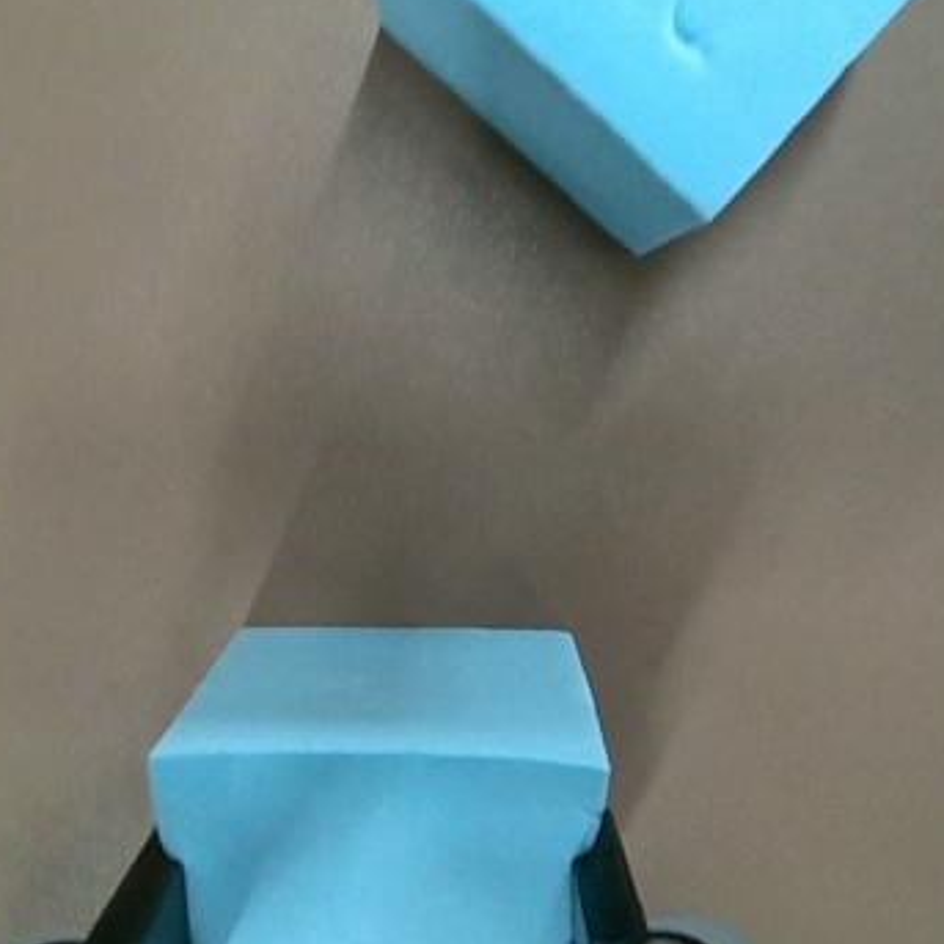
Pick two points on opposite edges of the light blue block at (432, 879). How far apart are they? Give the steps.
True size ≈ 4.9 cm
Endpoints: (188, 879), (568, 879)
Apparent size = 568 − 188 = 380 px
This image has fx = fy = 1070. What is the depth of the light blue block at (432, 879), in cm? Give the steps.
Depth = focal length × true size ÷ apparent size = 1070 × 4.9 ÷ 380 = 13.8 cm
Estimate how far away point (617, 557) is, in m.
0.191
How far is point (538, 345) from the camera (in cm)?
18.7
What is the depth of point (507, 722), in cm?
14.4
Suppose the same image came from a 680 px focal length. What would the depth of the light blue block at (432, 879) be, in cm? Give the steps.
Depth = focal length × true size ÷ apparent size = 680 × 4.9 ÷ 380 = 8.8 cm
